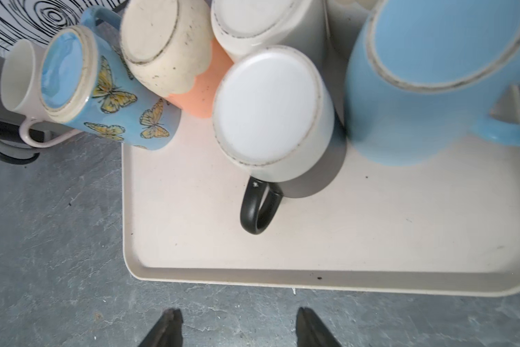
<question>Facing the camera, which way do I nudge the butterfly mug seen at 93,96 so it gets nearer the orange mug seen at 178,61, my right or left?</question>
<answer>Left.</answer>
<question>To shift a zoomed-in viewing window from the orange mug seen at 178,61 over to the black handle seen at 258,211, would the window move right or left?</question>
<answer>Right.</answer>
